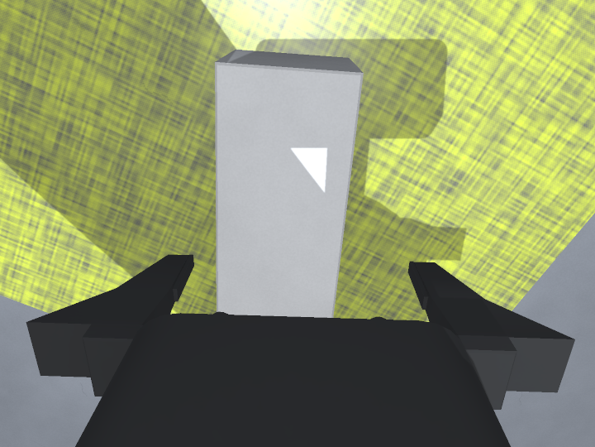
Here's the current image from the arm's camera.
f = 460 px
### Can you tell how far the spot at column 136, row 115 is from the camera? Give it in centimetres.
20.3 cm

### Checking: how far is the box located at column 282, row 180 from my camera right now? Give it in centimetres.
16.0 cm

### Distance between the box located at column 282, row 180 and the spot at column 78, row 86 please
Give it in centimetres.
10.6 cm

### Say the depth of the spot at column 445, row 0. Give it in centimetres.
18.3 cm

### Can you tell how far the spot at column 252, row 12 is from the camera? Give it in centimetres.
18.5 cm

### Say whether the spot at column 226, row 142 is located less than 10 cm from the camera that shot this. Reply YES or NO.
NO

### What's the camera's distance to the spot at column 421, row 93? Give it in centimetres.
19.8 cm

